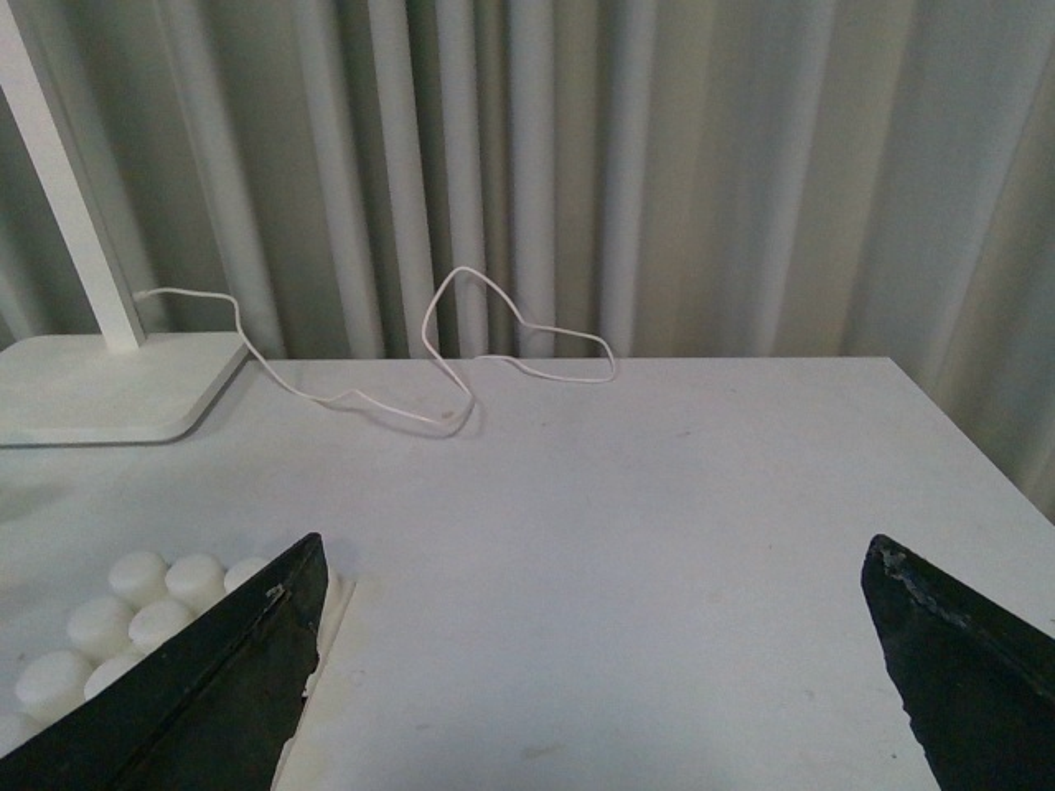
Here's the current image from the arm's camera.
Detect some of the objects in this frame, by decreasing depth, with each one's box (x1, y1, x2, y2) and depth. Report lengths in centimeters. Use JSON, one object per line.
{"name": "gray curtain", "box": [0, 0, 1055, 517], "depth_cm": 53.9}
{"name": "white lamp stand", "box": [0, 0, 246, 447], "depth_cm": 51.0}

